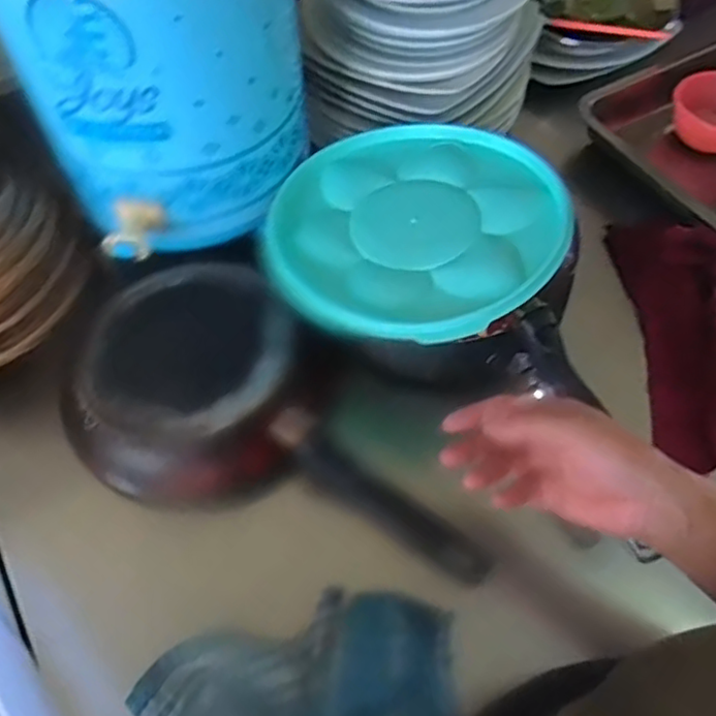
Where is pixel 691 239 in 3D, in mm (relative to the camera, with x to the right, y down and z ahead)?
(322, -116, 650)

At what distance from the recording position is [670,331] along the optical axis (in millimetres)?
608

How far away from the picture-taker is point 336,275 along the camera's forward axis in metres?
0.528

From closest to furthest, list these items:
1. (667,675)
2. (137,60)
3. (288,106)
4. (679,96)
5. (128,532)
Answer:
(667,675), (137,60), (288,106), (128,532), (679,96)

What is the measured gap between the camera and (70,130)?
0.520 m

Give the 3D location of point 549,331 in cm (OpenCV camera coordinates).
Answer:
(14.8, -2.1, 52.1)

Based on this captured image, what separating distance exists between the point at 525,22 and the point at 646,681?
690 millimetres

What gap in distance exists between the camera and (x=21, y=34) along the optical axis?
45.5 centimetres

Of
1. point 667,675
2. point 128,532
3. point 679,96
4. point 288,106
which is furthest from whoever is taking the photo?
point 679,96

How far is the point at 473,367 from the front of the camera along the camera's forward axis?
578 mm

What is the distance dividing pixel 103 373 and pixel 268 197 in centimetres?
21.1

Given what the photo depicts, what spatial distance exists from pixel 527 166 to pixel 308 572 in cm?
43.1

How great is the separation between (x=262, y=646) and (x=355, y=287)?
0.271 m

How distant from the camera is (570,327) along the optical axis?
2.557 ft

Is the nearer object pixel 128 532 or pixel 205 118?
pixel 205 118

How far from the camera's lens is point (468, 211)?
1.881ft

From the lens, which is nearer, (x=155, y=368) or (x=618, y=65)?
(x=155, y=368)

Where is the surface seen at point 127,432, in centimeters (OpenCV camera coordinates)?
(-18.7, 6.0, 53.2)

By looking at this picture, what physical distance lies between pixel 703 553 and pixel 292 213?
393 mm

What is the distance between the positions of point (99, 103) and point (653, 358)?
522 millimetres

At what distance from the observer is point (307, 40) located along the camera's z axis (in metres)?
0.686

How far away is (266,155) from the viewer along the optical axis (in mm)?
566

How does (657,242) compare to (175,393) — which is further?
(657,242)
